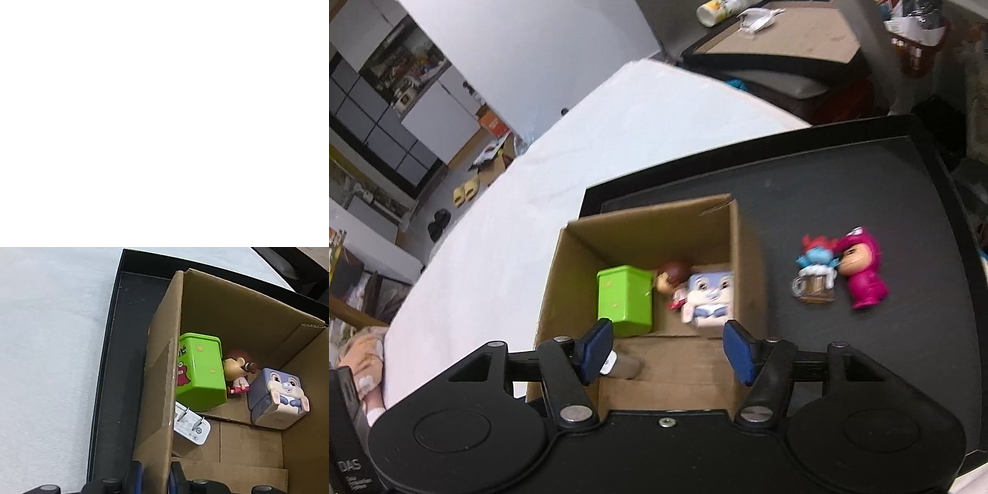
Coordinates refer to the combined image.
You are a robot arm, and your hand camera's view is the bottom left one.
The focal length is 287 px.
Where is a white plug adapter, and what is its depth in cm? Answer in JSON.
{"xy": [192, 430], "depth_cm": 20.2}
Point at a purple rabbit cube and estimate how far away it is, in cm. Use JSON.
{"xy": [274, 396], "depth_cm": 23.2}
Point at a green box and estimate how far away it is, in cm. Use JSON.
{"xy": [201, 373], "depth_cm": 21.7}
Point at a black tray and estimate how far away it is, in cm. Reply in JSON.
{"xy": [117, 373], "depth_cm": 26.6}
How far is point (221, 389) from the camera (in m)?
0.217
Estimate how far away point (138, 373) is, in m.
0.272
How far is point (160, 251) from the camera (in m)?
0.372
